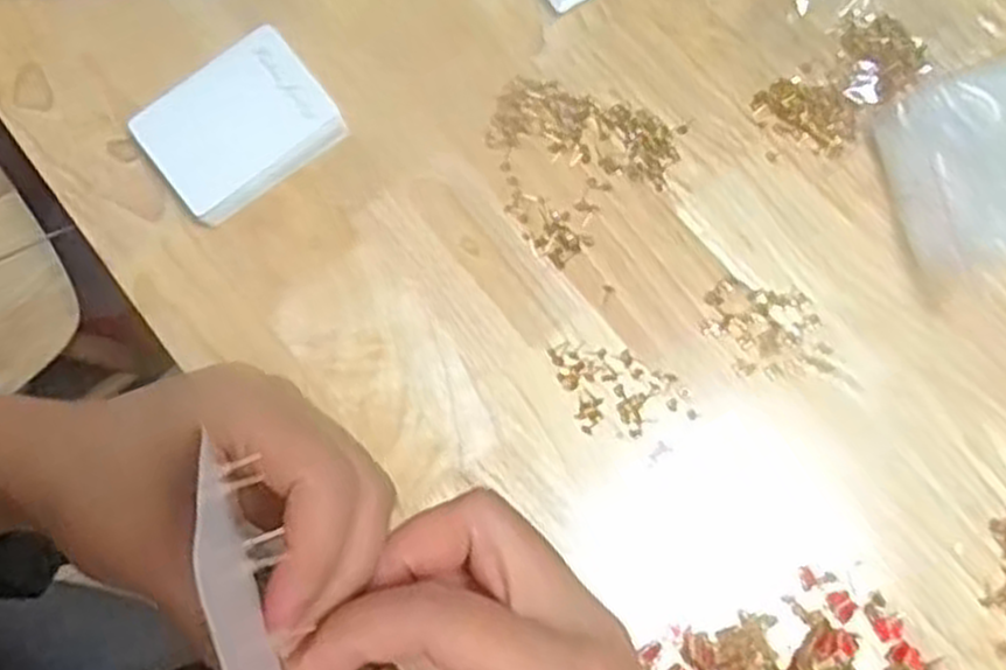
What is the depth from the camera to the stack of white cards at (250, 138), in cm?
58.2
